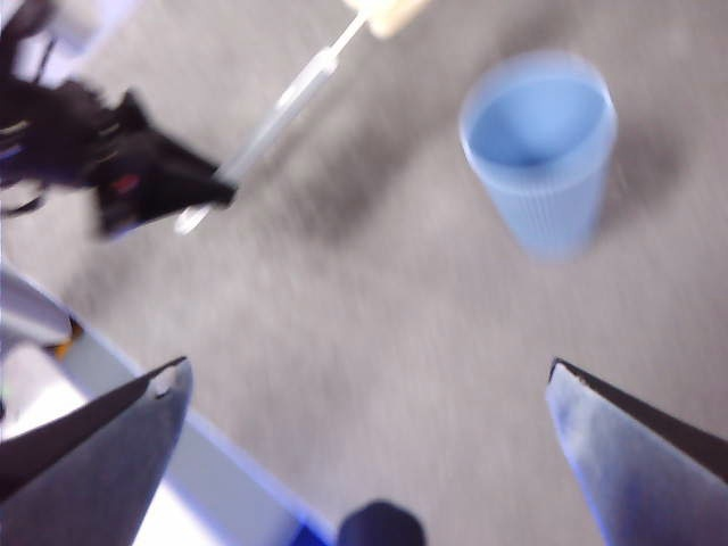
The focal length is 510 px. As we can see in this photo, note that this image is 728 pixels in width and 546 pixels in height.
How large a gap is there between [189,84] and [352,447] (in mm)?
500

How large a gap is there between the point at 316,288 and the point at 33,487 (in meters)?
0.356

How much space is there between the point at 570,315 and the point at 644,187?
108mm

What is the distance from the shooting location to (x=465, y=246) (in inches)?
15.51

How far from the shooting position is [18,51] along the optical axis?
0.306 meters

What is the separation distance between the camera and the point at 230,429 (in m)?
0.403

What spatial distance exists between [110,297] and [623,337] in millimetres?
468

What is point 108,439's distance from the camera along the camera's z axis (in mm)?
92

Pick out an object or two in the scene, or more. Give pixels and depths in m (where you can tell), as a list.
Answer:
- cup (540, 148): 0.330 m
- brush (284, 108)

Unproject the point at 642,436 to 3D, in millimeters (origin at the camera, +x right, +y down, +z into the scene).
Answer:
(49, 30, 94)

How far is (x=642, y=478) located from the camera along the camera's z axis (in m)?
0.095

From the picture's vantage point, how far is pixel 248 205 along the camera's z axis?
0.504 metres

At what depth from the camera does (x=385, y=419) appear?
35.8 centimetres

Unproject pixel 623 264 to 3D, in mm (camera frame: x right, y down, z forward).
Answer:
(167, -5, 342)

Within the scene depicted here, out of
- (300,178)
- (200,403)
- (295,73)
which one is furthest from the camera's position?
(295,73)

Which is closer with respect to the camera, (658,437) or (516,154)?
(658,437)

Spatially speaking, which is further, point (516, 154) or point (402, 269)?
point (402, 269)

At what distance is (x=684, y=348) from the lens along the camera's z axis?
1.008ft
